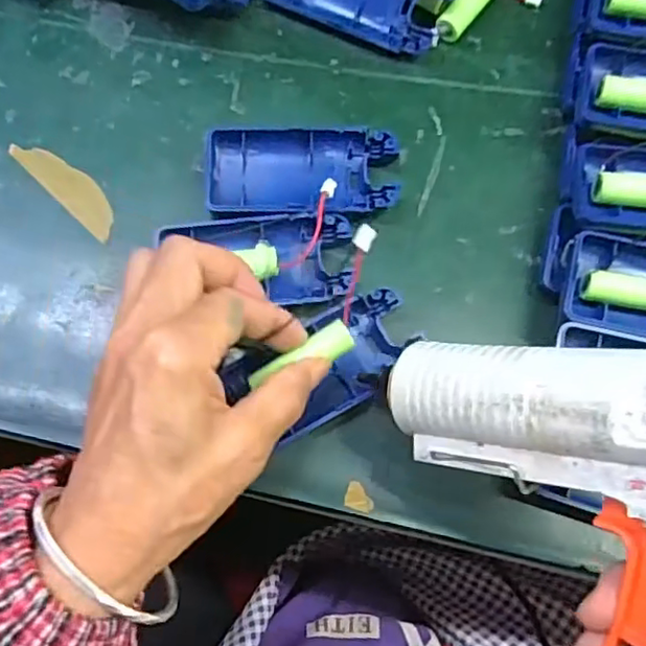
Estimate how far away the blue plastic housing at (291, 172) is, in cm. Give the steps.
Opposite edges: (206, 185), (398, 186)
Physical size ≈ 9.7 cm
Size in the image = √((398 − 206)² + (186 − 185)²) = 192 px
Focal length ≈ 660 px
Distance = focal length × physical size ÷ size in the image = 660 × 9.7 ÷ 192 = 33.3 cm
